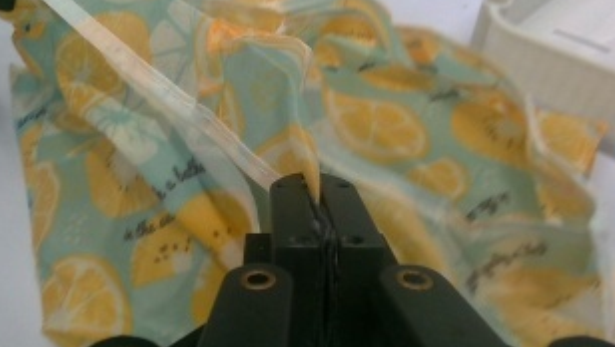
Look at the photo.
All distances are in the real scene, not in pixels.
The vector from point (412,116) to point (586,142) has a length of 8.5 cm.
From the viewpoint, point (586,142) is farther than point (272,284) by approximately 14.9 cm.
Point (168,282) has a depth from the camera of 17.3 cm.
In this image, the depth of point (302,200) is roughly 9.6 cm.
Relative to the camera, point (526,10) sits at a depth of 30.2 cm.
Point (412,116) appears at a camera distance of 21.1 cm.
